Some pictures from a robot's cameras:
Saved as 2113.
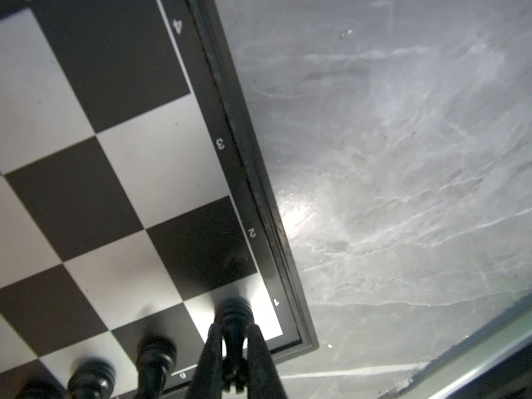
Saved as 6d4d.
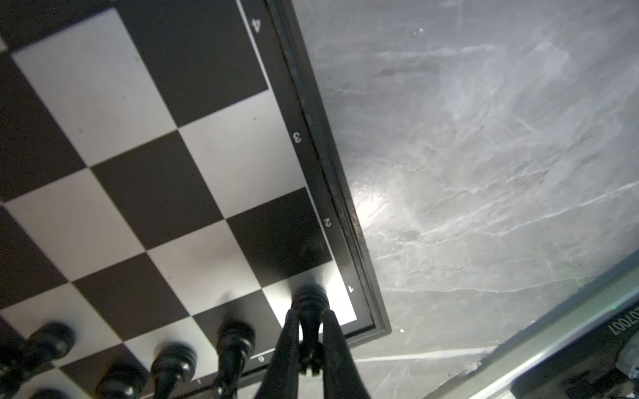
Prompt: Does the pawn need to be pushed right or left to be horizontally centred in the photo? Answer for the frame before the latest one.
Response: Right

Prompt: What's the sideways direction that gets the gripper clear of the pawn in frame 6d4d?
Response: Right

